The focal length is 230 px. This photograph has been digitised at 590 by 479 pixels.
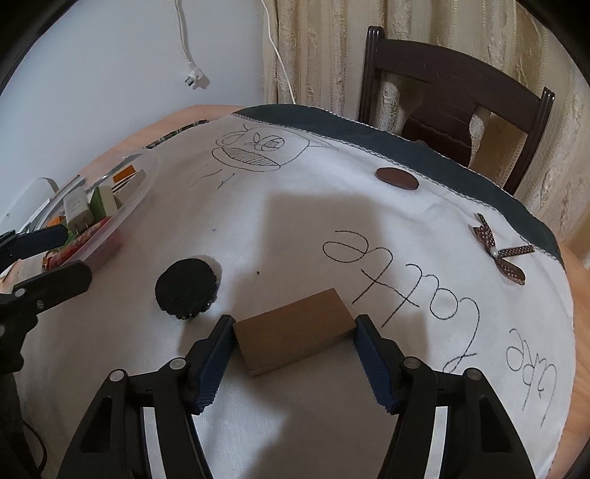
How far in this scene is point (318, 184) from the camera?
0.665 feet

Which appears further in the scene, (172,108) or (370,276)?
(172,108)

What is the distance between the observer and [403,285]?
0.137 metres

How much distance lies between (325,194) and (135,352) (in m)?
0.191

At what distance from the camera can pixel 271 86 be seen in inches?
22.34

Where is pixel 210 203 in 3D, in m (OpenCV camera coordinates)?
(-0.078, -0.050, 0.190)

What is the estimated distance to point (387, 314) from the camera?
0.126 m

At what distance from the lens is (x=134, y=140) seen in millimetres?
368

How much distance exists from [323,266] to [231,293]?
6.1 cm

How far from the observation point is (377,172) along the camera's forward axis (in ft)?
0.671

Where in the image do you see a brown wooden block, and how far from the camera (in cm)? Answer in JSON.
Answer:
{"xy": [291, 331], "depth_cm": 10.9}

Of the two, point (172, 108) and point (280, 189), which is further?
point (172, 108)

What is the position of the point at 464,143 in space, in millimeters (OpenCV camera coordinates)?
(316, -217, 300)

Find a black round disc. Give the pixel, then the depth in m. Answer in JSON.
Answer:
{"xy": [186, 288], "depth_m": 0.126}

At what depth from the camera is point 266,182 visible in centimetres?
20.7

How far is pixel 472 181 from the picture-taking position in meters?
0.220

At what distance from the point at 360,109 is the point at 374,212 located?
1.374 ft

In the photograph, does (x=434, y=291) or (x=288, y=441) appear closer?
(x=288, y=441)

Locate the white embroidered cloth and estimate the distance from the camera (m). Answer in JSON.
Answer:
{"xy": [332, 206], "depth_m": 0.183}

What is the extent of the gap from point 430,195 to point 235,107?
457 millimetres
